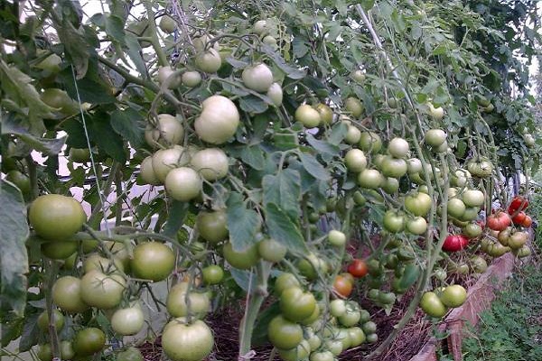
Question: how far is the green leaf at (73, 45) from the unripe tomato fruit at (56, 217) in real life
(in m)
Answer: around 0.258 metres

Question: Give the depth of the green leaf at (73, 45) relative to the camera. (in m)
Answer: around 1.210 metres

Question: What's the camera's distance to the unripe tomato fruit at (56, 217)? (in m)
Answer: around 1.104 metres

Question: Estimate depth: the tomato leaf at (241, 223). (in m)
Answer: around 1.102 metres

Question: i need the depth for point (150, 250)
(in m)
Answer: around 1.194 metres

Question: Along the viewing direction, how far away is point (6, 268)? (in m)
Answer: around 0.897 metres

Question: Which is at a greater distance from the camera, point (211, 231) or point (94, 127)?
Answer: point (94, 127)

